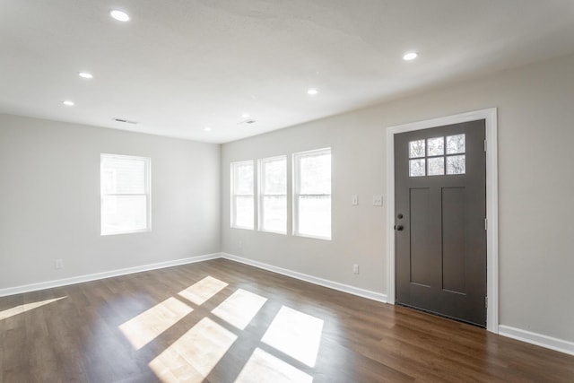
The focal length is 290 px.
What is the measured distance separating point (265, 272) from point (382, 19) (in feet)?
14.1

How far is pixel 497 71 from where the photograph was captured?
9.27 ft

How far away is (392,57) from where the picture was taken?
2533 millimetres

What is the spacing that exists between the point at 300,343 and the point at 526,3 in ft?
10.0

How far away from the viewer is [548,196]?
260 cm

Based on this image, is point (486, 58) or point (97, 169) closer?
point (486, 58)

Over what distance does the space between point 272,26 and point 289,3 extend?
28cm

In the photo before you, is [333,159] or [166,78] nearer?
[166,78]

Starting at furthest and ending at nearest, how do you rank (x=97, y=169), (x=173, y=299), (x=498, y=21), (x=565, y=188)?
(x=97, y=169) > (x=173, y=299) > (x=565, y=188) > (x=498, y=21)

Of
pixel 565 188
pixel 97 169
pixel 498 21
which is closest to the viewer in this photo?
pixel 498 21

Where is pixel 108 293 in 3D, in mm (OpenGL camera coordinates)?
(-2540, -1451, -4098)

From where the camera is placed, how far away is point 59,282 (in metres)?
4.51

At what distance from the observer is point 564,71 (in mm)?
2533

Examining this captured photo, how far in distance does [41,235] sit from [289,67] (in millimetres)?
4490

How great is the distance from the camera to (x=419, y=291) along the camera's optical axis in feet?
11.2

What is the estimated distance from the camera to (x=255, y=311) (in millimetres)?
3410

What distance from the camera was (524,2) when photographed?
179cm

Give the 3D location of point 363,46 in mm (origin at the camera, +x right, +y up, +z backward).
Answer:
(621, 1177, -2338)

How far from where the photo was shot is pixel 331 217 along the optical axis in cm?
435

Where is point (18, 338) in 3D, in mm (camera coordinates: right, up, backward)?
(-2632, -1441, -2828)

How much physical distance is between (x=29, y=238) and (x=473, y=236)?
5.92 metres

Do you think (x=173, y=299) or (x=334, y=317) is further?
(x=173, y=299)

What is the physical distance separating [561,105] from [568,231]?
3.64ft
